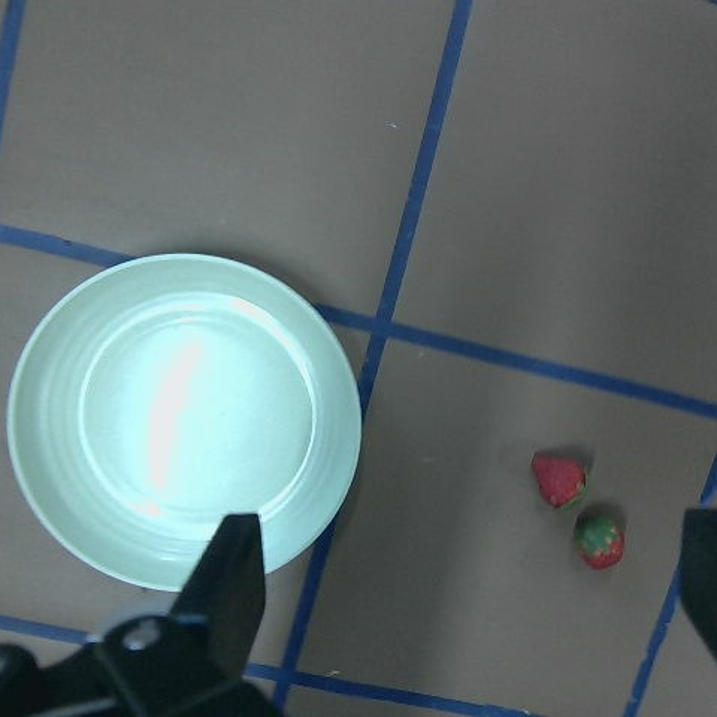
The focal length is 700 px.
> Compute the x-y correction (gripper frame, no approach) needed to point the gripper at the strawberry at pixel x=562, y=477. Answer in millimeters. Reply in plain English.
To line the gripper up with the strawberry at pixel x=562, y=477 in its own frame, it should move 70 millimeters right and 90 millimeters down.
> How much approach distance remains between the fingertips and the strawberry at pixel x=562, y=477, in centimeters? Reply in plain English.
The forward offset of the strawberry at pixel x=562, y=477 from the gripper's fingertips along the tool axis is 25.9 centimeters.
